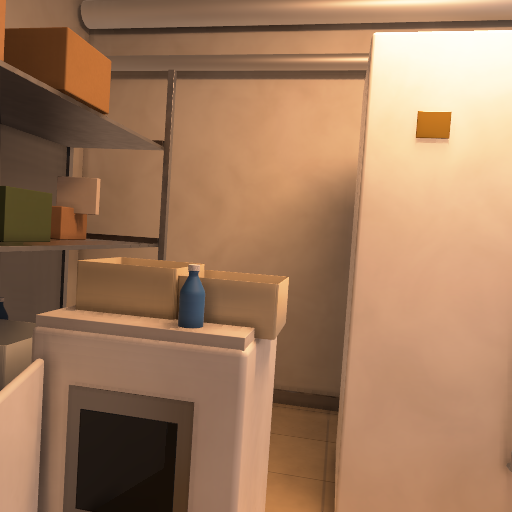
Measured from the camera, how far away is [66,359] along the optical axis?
1.214m

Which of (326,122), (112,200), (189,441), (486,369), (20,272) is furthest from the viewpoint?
(112,200)

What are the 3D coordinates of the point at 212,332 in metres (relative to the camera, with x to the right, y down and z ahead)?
(-0.114, 0.201, 1.164)

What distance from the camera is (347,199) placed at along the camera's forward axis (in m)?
2.944

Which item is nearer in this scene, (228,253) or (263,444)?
(263,444)

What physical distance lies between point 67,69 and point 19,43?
8.18 inches

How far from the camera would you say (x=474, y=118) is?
1.638 m

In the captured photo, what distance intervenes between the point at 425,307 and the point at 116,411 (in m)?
1.160

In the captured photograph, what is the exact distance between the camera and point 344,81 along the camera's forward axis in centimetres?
292.2

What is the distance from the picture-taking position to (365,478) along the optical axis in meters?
1.756

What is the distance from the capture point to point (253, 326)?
1257mm

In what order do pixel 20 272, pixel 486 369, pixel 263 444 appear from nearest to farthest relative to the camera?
pixel 263 444 → pixel 486 369 → pixel 20 272

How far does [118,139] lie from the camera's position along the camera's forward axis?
2.247 m

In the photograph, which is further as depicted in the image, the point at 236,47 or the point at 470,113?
the point at 236,47

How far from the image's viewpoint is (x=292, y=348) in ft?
9.992

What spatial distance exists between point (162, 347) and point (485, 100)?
4.713 feet

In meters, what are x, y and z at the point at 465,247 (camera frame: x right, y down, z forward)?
(0.784, -0.032, 1.659)

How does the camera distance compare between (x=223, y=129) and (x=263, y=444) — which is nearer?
(x=263, y=444)

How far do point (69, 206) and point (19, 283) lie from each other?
1.576 ft

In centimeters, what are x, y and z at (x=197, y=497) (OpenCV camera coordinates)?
(-15.3, 63.0, 115.6)

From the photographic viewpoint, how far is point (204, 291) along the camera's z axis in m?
1.221

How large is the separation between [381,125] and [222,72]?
1.729 m

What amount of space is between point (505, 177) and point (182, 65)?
219.5cm
